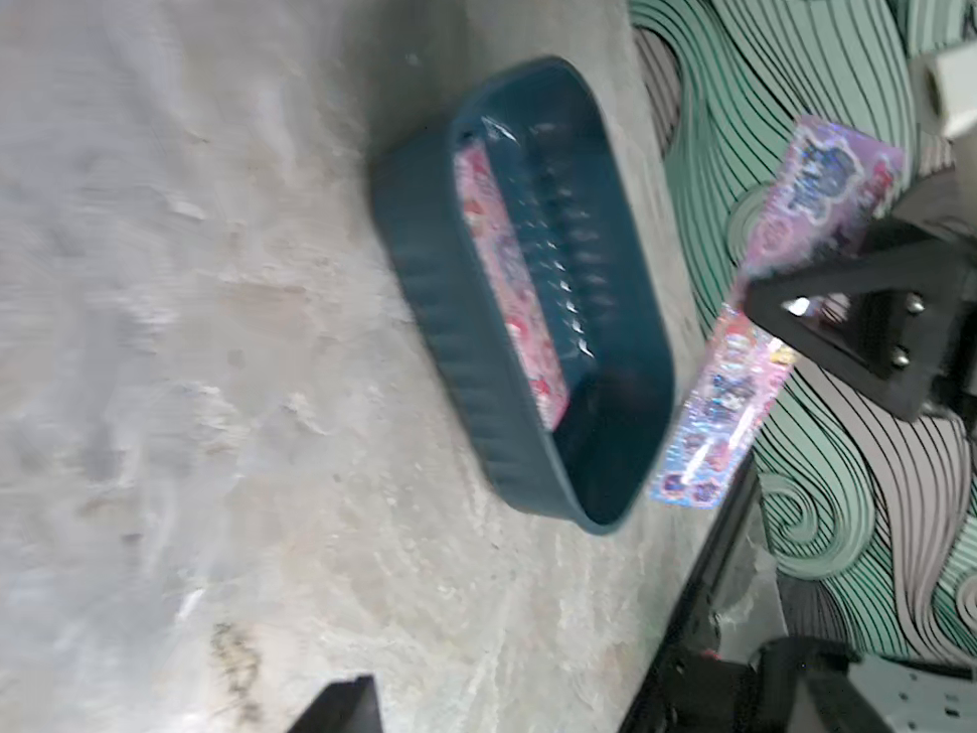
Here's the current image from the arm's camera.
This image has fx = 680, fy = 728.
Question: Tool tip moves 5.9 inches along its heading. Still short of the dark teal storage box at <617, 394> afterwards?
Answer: Yes

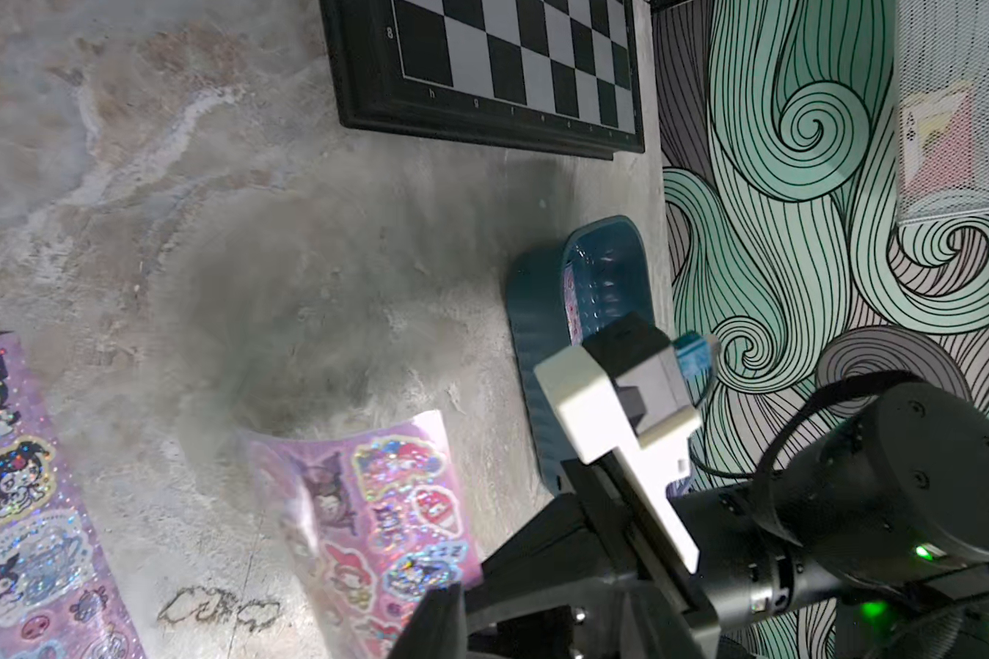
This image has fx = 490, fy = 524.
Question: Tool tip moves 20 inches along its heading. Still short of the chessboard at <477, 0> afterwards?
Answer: No

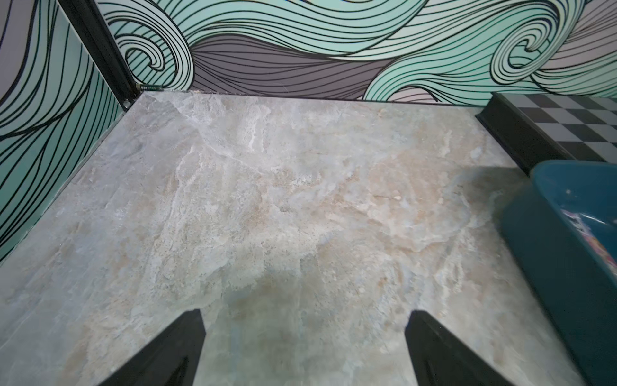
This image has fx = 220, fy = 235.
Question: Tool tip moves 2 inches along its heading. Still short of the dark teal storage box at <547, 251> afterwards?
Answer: Yes

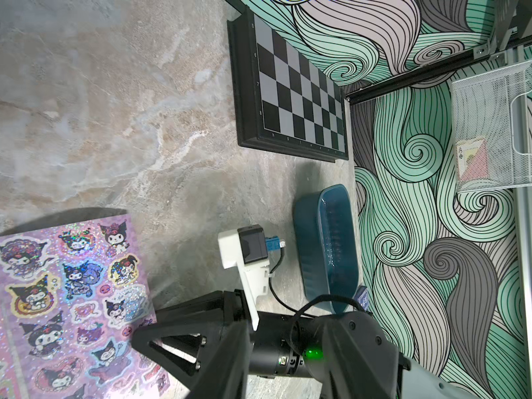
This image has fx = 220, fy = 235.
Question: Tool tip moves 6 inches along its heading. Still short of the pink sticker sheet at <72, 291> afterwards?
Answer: No

